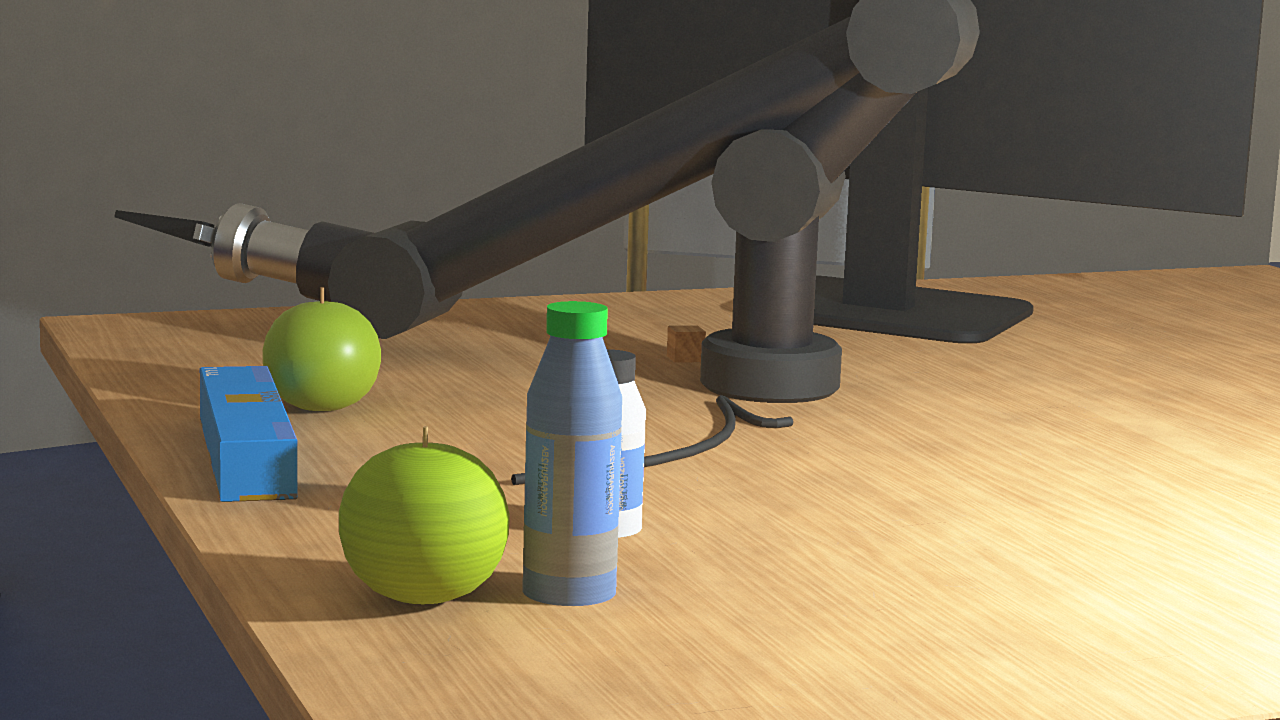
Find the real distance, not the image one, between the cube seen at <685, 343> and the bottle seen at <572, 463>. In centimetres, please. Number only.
57
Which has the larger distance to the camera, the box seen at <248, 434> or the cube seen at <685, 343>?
cube
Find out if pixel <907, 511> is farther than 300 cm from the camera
No.
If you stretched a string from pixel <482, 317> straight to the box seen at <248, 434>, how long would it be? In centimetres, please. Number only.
54
